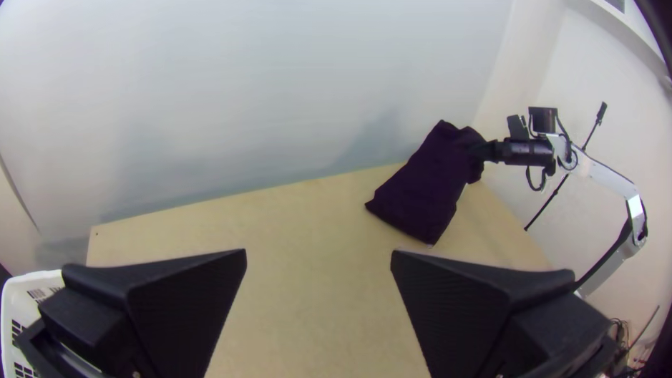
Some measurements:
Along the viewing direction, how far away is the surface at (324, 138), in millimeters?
Estimated at 736 mm.
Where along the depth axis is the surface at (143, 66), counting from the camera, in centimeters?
It's roughly 35.0 cm from the lens.
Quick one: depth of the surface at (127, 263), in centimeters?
It's about 34.7 cm away.
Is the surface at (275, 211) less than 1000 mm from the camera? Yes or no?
yes
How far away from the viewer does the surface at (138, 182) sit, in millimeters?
It's roughly 505 mm from the lens.
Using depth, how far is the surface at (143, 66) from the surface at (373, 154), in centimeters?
Just about 77.6 cm.
